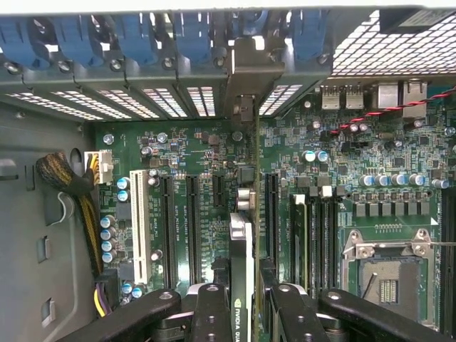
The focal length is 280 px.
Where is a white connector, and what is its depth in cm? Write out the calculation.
Position in the image: (139, 224)
Endpoints: (139, 169), (142, 283)
Size in pixels = √((142 - 139)² + (283 - 169)²) = 114 px
True size ≈ 8.6 cm
Depth = focal length · true size / size in pixels = 280 · 8.6 / 114 = 21.1 cm
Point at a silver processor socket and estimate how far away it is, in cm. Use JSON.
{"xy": [388, 274], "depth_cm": 22.7}
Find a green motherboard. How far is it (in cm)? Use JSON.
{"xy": [356, 178], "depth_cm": 22.4}
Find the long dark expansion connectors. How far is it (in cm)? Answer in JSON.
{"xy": [193, 221], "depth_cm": 22.2}
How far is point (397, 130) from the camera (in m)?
0.223
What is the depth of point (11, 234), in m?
0.140
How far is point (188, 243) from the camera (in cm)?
22.3
